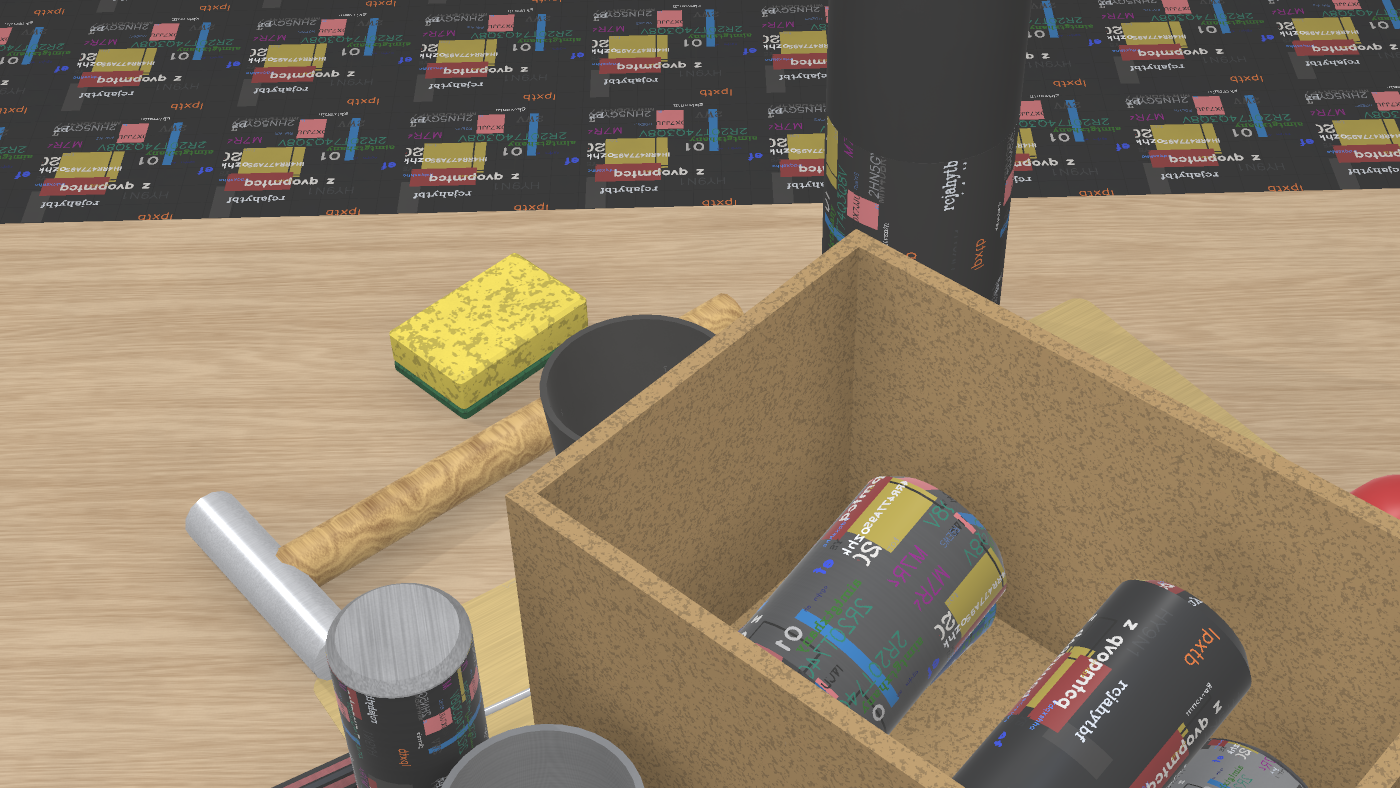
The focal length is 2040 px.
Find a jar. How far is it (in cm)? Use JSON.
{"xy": [883, 598], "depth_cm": 74.0}
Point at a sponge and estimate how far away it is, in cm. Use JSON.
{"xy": [487, 334], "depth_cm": 101.3}
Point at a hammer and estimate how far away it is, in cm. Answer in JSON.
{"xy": [372, 519], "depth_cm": 92.8}
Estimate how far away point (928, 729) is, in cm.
86.2
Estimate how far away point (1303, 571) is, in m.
0.754
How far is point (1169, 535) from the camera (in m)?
0.795
